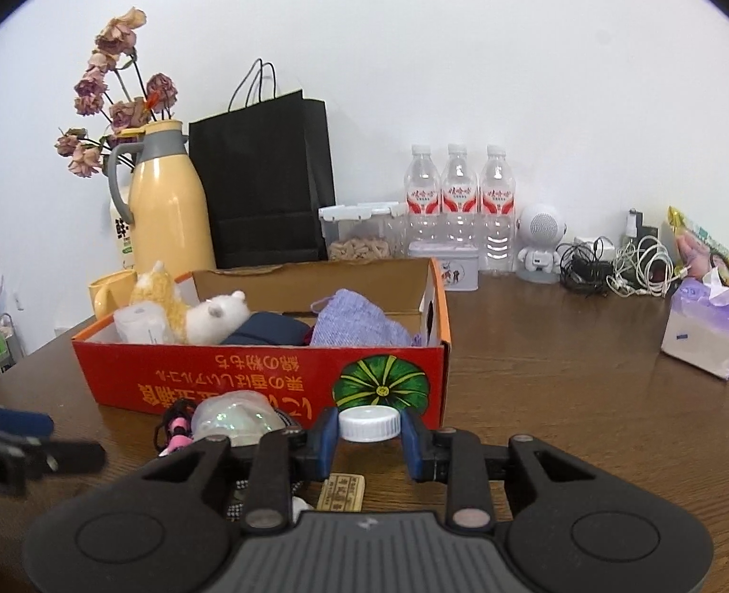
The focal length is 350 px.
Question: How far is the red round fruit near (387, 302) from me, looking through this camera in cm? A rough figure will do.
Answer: Red round fruit not found.

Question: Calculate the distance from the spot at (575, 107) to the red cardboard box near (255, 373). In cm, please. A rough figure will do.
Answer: Approximately 67 cm.

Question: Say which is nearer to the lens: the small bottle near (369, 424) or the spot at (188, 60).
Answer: The small bottle near (369, 424).

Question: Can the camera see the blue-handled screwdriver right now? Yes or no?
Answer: No.

